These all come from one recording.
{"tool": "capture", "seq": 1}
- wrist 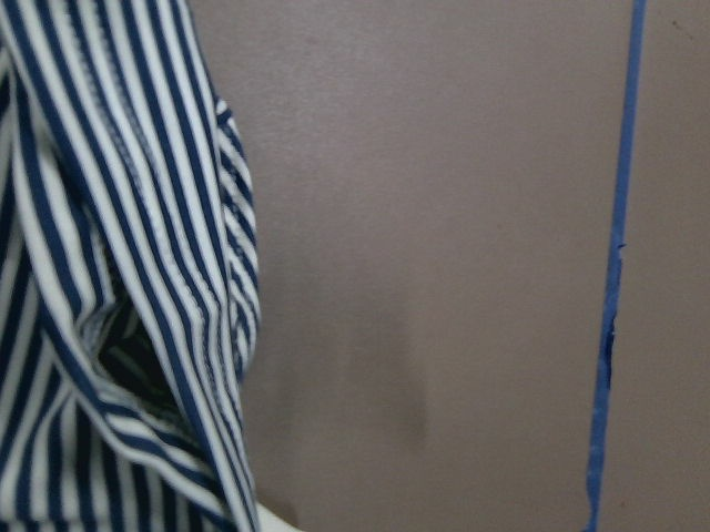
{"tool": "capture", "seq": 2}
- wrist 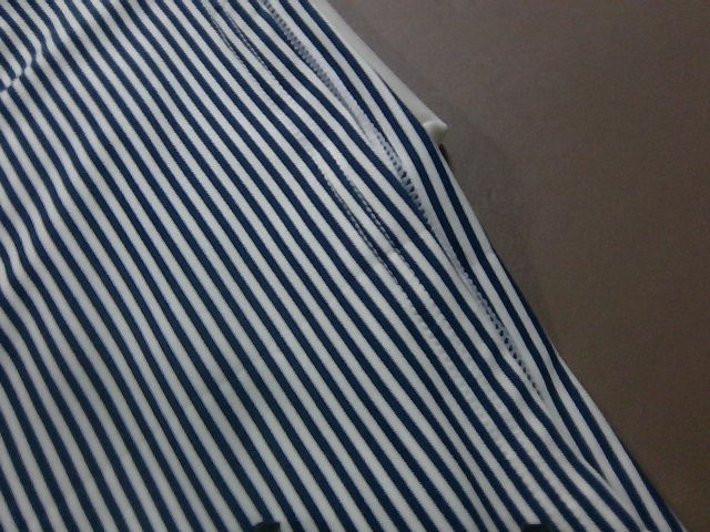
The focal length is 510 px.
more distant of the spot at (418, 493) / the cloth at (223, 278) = cloth at (223, 278)
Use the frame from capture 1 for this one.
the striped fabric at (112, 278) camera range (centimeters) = 13
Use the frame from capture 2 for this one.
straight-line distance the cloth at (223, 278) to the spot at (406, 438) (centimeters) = 8
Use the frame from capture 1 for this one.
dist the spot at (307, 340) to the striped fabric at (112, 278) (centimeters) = 7
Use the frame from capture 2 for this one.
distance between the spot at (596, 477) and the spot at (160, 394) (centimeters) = 14
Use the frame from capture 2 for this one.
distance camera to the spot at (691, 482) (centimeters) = 16
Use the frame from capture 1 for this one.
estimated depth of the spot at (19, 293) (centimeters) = 13
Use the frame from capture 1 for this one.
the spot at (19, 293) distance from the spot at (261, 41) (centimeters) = 11
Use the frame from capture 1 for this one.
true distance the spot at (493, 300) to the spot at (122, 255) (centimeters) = 15
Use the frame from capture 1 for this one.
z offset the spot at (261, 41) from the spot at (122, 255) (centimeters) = 5
